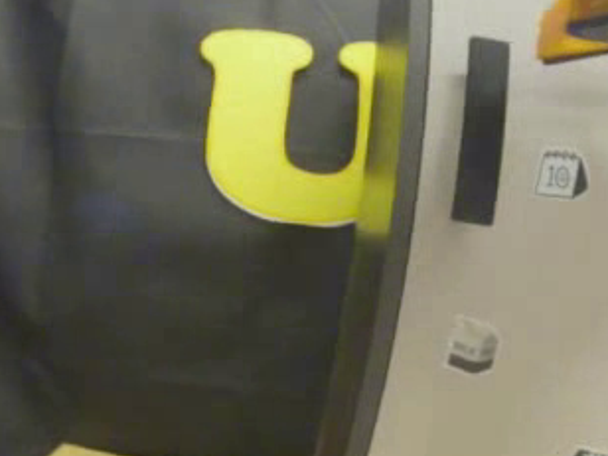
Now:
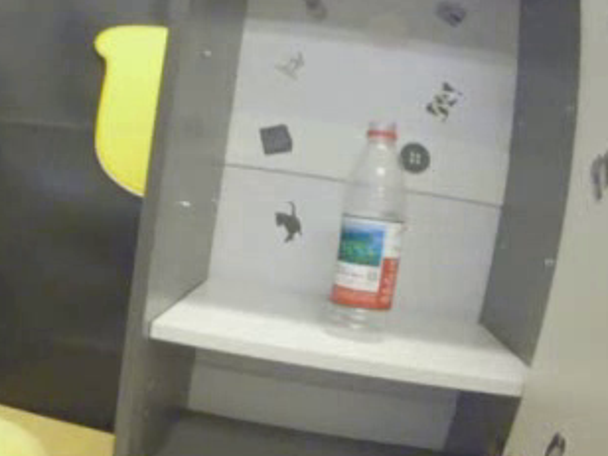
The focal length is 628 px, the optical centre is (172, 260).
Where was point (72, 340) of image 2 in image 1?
[179, 377]
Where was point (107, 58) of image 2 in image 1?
[215, 64]
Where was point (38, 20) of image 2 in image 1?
[131, 22]
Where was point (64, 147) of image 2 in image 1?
[168, 161]
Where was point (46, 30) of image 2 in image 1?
[140, 33]
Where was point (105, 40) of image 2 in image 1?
[212, 45]
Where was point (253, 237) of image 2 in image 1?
hidden
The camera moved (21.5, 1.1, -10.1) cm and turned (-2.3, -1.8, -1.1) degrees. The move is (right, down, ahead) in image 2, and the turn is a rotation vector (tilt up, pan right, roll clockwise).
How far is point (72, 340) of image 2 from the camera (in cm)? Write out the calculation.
Same point in image 1: (179, 377)
Lens distortion: too large to triangulate
Depth by eye ≈ 108.1 cm
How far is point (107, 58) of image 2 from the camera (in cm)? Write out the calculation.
Same point in image 1: (215, 64)
Lens distortion: too large to triangulate
Depth by eye ≈ 101.6 cm
